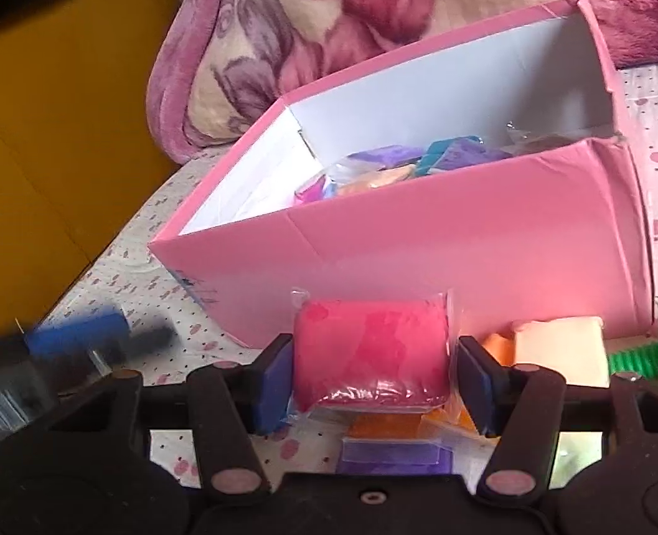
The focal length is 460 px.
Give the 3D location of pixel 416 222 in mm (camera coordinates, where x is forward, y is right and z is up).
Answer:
(182, 35, 18)

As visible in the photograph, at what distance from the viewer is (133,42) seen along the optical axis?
1.257m

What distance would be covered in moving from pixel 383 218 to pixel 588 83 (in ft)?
0.726

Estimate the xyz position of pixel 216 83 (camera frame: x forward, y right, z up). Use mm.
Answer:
(682, -183, 287)

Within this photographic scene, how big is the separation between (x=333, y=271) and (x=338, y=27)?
1.326ft

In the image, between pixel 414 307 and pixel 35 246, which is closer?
pixel 414 307

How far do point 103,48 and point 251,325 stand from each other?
128.8 centimetres

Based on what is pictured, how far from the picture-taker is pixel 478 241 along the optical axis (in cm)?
17.7

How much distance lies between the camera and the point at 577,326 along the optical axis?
0.174 m

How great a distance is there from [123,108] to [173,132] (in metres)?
0.608

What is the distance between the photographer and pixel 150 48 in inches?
51.49

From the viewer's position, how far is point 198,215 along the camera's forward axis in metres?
0.322

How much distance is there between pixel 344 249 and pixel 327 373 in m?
0.088

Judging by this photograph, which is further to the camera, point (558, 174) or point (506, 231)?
point (506, 231)

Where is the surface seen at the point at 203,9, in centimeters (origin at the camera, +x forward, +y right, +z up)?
(67.4, -22.2, 42.7)

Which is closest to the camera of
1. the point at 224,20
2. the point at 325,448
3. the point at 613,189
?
the point at 613,189

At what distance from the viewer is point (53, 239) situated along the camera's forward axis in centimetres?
108.4

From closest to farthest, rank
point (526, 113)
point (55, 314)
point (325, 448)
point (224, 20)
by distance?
point (325, 448) → point (526, 113) → point (55, 314) → point (224, 20)

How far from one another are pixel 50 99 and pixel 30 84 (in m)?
0.076

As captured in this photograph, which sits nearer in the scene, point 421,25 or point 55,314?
point 421,25

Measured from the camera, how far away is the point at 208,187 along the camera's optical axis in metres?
0.332

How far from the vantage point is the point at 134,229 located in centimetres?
71.1

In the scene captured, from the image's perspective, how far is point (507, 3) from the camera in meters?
0.357
